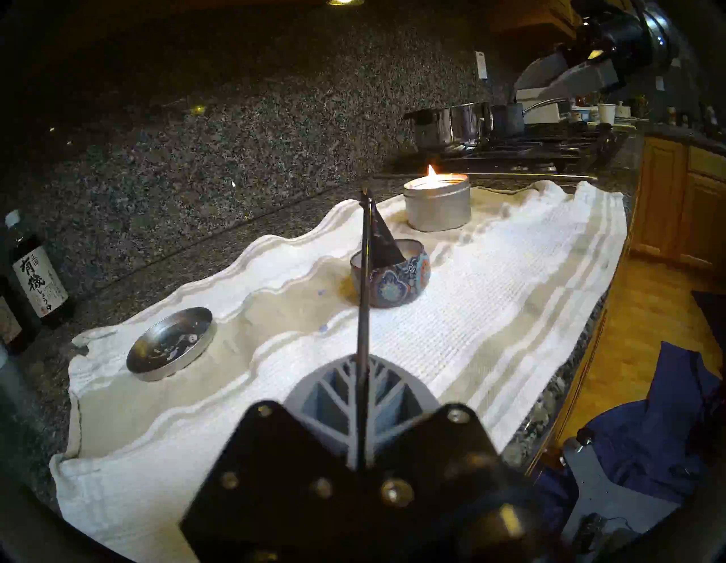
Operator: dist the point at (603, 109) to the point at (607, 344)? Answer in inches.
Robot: 41.7 inches
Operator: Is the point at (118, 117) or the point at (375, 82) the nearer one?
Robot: The point at (118, 117)
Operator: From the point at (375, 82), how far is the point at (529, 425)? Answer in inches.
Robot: 34.2 inches
